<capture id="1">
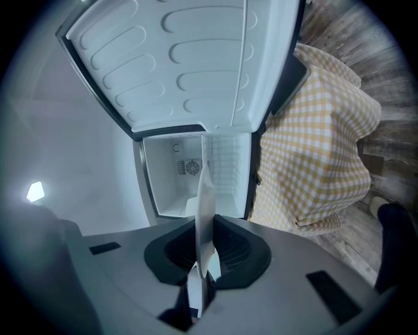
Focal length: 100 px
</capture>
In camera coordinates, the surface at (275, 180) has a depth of 25.3 cm.
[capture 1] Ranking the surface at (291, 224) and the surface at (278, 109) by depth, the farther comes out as the surface at (278, 109).
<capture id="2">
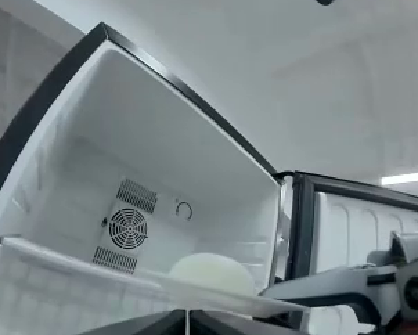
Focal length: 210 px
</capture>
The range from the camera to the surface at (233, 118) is 222.5 cm.
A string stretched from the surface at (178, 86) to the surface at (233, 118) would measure 201.3 cm.
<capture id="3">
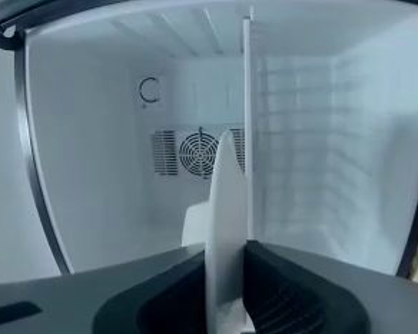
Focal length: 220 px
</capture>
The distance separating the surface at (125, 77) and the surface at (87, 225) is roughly 24.6 cm.
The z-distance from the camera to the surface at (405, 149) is 17.5 cm.
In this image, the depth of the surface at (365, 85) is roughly 23.3 cm.
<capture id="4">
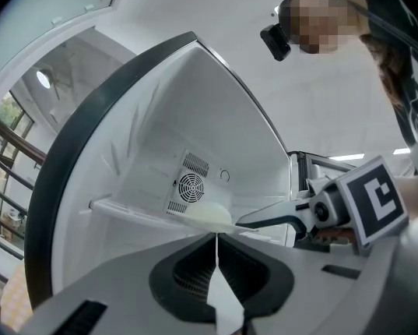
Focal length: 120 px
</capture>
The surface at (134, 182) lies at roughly 23.4 cm from the camera.
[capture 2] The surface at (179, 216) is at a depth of 46.9 cm.
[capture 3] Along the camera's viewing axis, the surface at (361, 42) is 20.8 cm out.
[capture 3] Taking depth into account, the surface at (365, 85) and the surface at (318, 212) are 26.1 cm apart.
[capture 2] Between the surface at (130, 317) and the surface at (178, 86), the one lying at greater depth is the surface at (130, 317).
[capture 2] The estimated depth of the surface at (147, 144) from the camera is 36.0 cm.
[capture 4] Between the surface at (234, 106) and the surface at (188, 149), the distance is 17.9 cm.
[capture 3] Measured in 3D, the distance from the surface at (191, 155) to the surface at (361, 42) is 32.6 cm.
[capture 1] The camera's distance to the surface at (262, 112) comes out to 17.9 cm.
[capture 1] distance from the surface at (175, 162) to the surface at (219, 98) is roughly 46.1 cm
